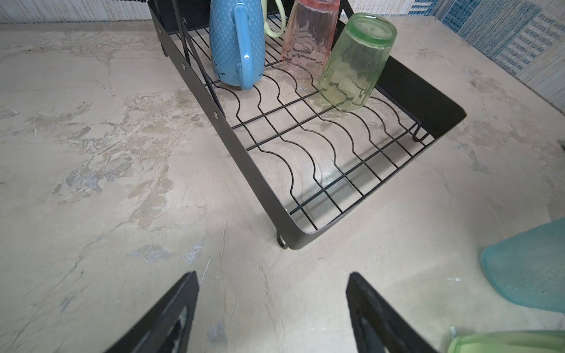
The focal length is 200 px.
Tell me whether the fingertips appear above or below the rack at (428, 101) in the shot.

below

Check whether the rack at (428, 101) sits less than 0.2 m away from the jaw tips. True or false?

false

